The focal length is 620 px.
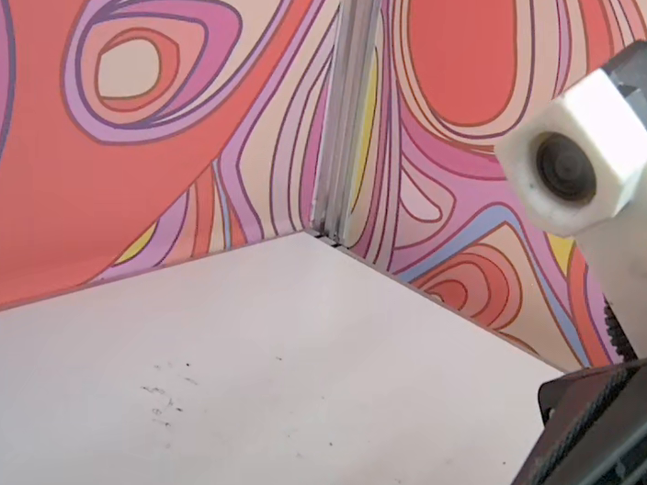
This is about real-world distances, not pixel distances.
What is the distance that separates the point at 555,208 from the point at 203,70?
596mm

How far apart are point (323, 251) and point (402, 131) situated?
0.565 feet

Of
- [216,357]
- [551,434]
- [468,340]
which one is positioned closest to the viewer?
[551,434]

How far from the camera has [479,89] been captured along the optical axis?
698 millimetres

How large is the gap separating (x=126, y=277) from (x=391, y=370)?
0.31 m

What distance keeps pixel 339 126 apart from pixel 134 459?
488 mm

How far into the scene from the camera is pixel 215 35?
700 millimetres

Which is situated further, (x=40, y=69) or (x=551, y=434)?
(x=40, y=69)

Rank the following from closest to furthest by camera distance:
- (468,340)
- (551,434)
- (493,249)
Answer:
(551,434) < (468,340) < (493,249)

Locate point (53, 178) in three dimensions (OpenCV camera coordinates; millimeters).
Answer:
(-225, -52, 650)

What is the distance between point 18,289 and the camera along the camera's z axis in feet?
2.17

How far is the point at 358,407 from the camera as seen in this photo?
0.53 m

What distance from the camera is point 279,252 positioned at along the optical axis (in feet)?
2.55

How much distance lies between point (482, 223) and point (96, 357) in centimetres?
41.1

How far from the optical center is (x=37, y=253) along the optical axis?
66.2 centimetres

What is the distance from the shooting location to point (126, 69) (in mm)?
655

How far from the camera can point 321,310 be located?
0.67 metres

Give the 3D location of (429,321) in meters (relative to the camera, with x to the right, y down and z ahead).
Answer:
(0.119, 0.081, 0.671)

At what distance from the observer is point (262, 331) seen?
621mm

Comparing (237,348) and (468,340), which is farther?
(468,340)

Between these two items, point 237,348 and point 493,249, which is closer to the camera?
point 237,348

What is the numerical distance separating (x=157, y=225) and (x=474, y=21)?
0.40 metres

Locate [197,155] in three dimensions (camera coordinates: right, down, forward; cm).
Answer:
(-12.2, -8.6, 73.6)
